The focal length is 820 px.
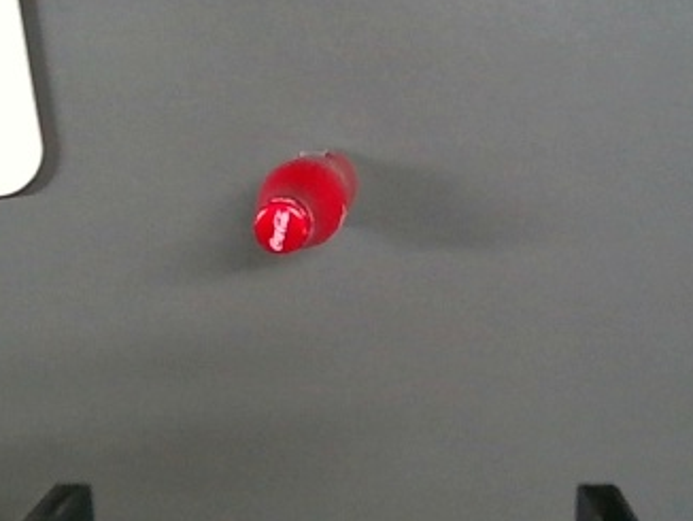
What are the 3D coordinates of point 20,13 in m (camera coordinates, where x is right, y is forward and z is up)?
(-0.229, 0.572, 0.173)

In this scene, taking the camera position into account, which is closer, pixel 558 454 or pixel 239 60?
pixel 239 60

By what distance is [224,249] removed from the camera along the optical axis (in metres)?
0.601

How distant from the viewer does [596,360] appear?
60.8 cm

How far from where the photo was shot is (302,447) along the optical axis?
631 mm

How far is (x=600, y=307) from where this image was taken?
59.9 centimetres

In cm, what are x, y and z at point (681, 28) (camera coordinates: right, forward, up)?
(23.4, 55.6, 16.2)

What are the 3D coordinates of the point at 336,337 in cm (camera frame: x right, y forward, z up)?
(-0.7, 61.2, -5.6)

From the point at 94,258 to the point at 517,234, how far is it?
0.309 meters

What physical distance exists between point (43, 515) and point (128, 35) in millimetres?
495

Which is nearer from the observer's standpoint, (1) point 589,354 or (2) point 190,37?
(2) point 190,37

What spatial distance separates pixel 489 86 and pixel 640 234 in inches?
6.09

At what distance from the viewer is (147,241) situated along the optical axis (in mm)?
602

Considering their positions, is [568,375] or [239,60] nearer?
[239,60]

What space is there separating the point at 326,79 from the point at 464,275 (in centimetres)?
17.3

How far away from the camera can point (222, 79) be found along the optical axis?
1.889ft

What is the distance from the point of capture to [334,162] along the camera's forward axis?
55.7 centimetres

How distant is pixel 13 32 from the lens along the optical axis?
0.576 meters

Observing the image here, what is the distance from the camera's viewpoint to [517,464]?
628 mm

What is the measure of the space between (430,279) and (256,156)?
6.08 inches

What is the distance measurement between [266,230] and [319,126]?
12.8cm
